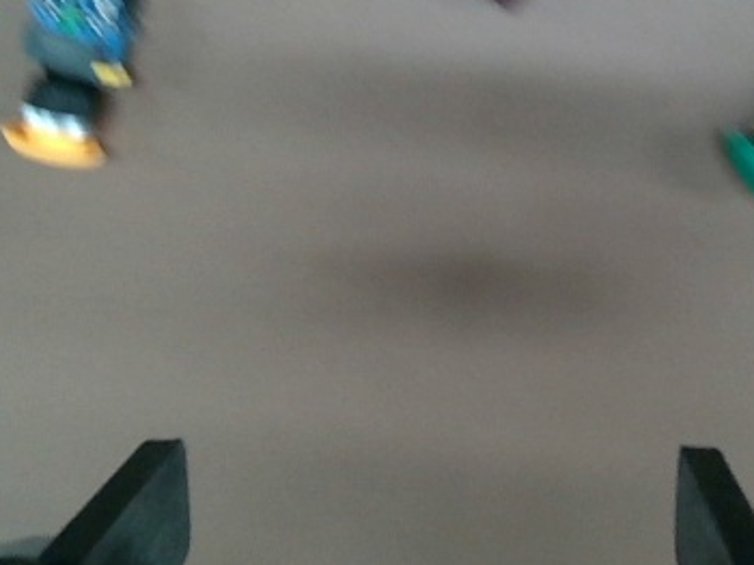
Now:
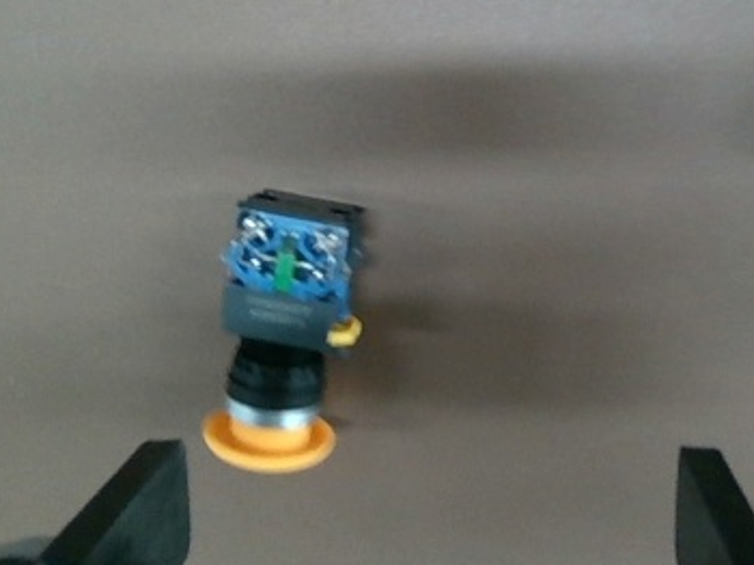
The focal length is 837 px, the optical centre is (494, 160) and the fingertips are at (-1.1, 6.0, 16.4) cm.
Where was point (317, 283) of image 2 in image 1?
[94, 34]
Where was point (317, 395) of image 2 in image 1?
[91, 116]
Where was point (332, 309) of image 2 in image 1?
[103, 55]
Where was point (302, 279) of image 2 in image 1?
[82, 28]
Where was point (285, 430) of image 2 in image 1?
[64, 132]
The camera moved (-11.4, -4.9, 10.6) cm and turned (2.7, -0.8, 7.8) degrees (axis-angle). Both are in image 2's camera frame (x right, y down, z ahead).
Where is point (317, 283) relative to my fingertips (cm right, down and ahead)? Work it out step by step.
In image 1: (94, 34)
Lens distortion: small
With the camera's turn undone = (94, 34) rotated by (-2.7, 0.8, -7.8) degrees = (99, 129)
Parallax in x = 99 − 317 = -218 px
Pixels from centre = 99 − 494 = -395 px
Depth = (focal length × move right − pixels from centre × move ahead) / parallax = (837 × (-11.4) − (-395) × 10.6) / (-218) = (-9541.8 − (-4187)) / (-218) = -5354.8 / (-218) = 24.6 cm
Right of the camera = (x − centre x) × depth / focal length = (317 − 494) × 24.6 / 837 = -5.2 cm
Down from the camera = (y − centre y) × depth / focal length = (283 − 160) × 24.6 / 837 = 3.6 cm
From the fingertips = (right, down, depth) − fingertips = (-5.2, 3.6, 24.6) − (-1.1, 6.0, 16.4) = (-4.1, -2.4, 8.2) cm
If I closed now, would that point be between the fingertips? no
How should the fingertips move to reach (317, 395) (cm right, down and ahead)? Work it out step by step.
In image 1: (91, 116)
Lens distortion: small
With the camera's turn undone = (91, 116) rotated by (-2.7, 0.8, -7.8) degrees = (106, 209)
Parallax in x = 106 − 317 = -211 px
Pixels from centre = 106 − 494 = -388 px
Depth = (focal length × move right − pixels from centre × move ahead) / parallax = (837 × (-11.4) − (-388) × 10.6) / (-211) = (-9541.8 − (-4112.8)) / (-211) = -5429 / (-211) = 25.7 cm
Right of the camera = (x − centre x) × depth / focal length = (317 − 494) × 25.7 / 837 = -5.4 cm
Down from the camera = (y − centre y) × depth / focal length = (395 − 160) × 25.7 / 837 = 7.2 cm
From the fingertips = (right, down, depth) − fingertips = (-5.4, 7.2, 25.7) − (-1.1, 6.0, 16.4) = (-4.3, 1.2, 9.3) cm
If I closed now, would that point be between the fingertips? no
